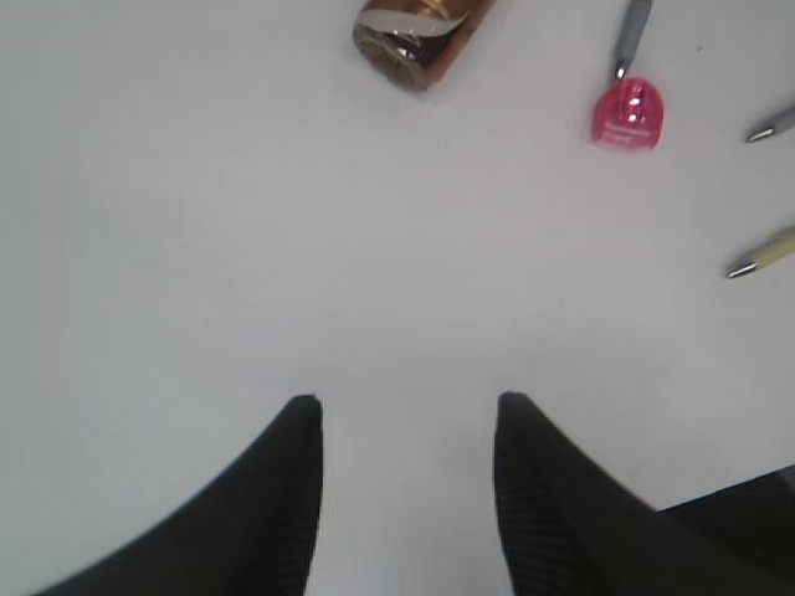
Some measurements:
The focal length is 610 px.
Can you tell me how I should move the hand, sideways, vertically and forward or back, to get to the grey pen at (622, 55), in cm? Format: JSON Use signs: + is right and up and forward.
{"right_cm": 12.9, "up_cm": 6.5, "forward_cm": 28.9}
the move, not forward, that aims the claw at the bottle, in cm? Format: JSON Count right and up as positive.
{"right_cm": 0.4, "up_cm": 7.4}
